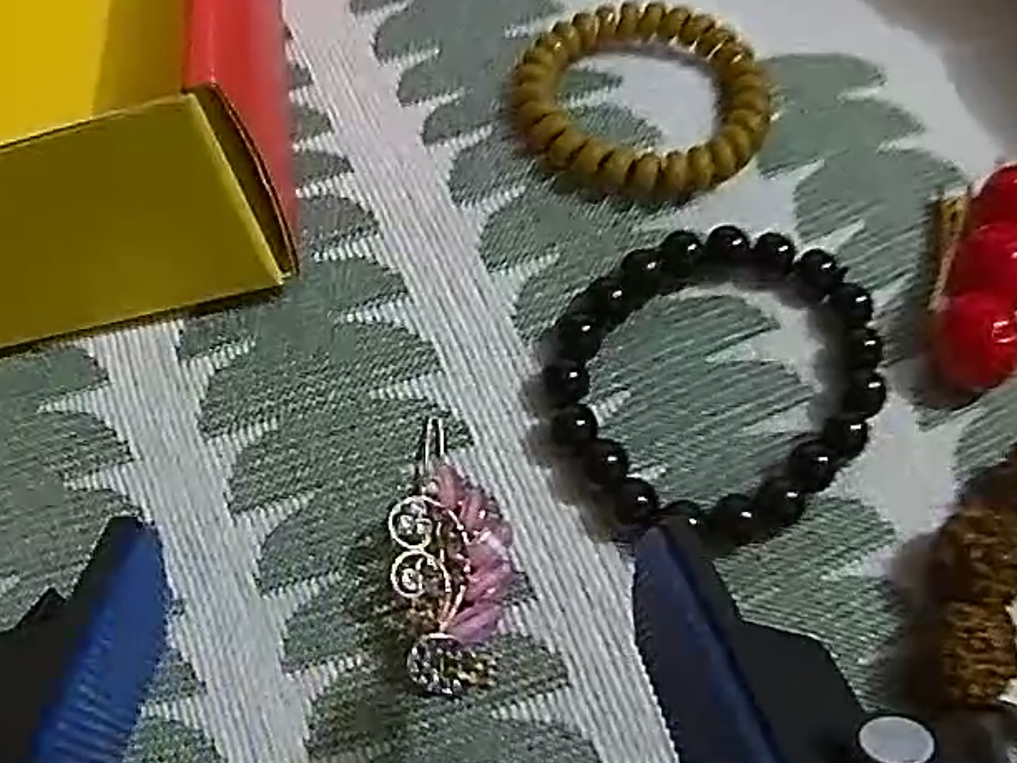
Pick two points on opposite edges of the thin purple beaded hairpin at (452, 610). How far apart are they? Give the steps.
Actual size: about 4.3 cm
Edge pixels: (447, 460), (455, 695)
Size in the image = sqrt((455 - 447)^2 + (695 - 460)^2) = 235 px
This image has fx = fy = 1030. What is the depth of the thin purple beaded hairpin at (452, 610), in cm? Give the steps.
Depth = focal length * actual size / size in the image = 1030 * 4.3 / 235 = 18.8 cm
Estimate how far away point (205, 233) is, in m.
0.192
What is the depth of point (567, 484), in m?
0.187
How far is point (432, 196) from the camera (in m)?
0.219
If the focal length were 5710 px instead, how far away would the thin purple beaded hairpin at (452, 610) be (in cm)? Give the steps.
Depth = focal length * actual size / size in the image = 5710 * 4.3 / 235 = 104.5 cm
